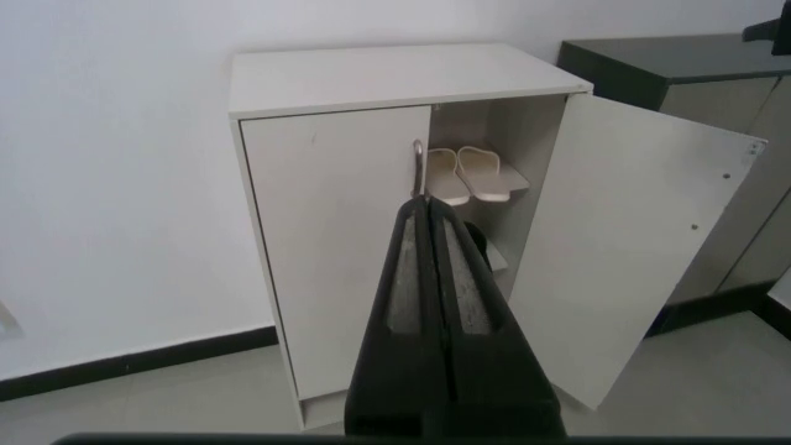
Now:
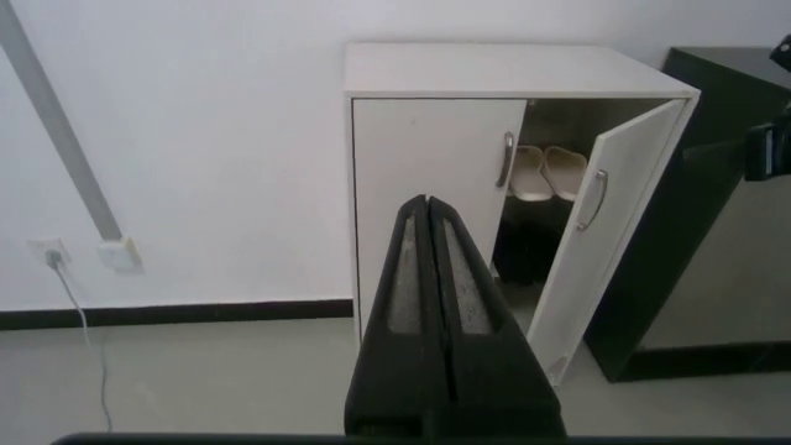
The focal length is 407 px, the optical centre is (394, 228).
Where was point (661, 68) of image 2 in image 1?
[556, 63]
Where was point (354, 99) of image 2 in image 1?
[241, 121]
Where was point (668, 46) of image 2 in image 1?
[559, 40]
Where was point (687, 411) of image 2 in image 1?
[616, 380]
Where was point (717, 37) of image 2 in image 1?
[601, 30]
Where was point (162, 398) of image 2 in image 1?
out of view
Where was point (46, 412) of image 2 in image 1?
out of view
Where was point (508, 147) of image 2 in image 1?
[418, 155]
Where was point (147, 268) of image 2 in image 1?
[27, 330]
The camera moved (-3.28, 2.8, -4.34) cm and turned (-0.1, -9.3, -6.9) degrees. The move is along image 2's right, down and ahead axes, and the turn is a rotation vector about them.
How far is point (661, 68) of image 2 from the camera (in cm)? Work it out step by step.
Same point in image 1: (556, 63)
Lens distortion: small
Without the rotation = (556, 63) rotated by (0.1, 9.3, 6.9) degrees = (660, 74)
Shift in y = 74 - 68 = 6 px, too small to triangulate
Depth by eye: about 86.6 cm
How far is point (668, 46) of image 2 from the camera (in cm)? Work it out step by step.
Same point in image 1: (559, 40)
Lens distortion: small
Without the rotation = (559, 40) rotated by (0.1, 9.3, 6.9) degrees = (667, 49)
Shift in y = 49 - 46 = 3 px, too small to triangulate
Depth by eye: about 84.1 cm
